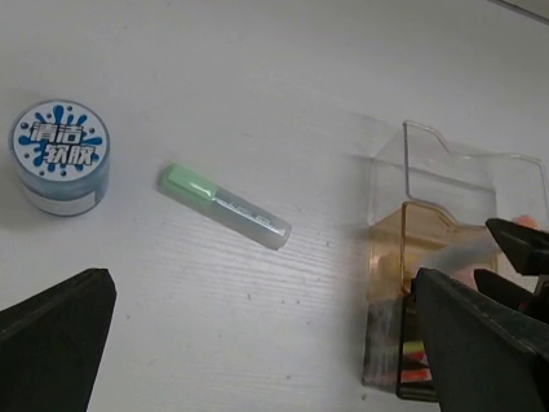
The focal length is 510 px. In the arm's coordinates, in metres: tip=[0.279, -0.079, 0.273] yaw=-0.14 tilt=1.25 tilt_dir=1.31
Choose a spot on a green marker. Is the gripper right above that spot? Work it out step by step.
Green marker: at (189, 187)
Where the gripper would land: (160, 353)
Offset right in the image ≈ 0.012 m
Offset up in the image ≈ 0.130 m
Image right, in the arm's axes = (cos(yaw), sin(yaw)) = (cos(-0.14), sin(-0.14)) = (0.990, -0.140)
Image up, in the arm's axes = (-sin(yaw), cos(yaw)) = (0.140, 0.990)
Move = offset right * image right + offset up * image up = 0.012 * (0.990, -0.140) + 0.130 * (0.140, 0.990) = (0.030, 0.127) m
Goal = tip + move = (0.279, -0.079) + (0.030, 0.127) = (0.309, 0.048) m
Length of the move = sqrt(0.030^2 + 0.127^2) = 0.130 m
Lined up (within 0.02 m)? 0.130 >= 0.02, so no
